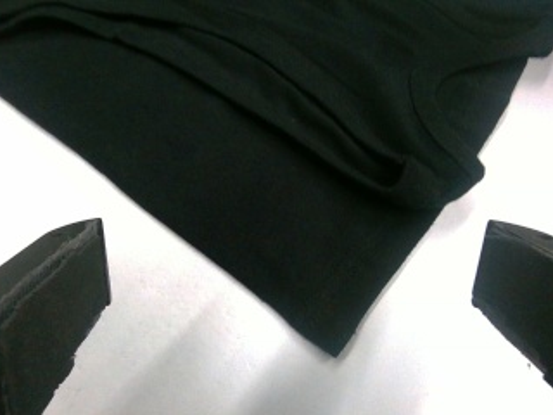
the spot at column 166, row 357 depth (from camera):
12.1 cm
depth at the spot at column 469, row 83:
24.3 cm
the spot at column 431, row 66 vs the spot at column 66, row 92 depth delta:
6.7 cm
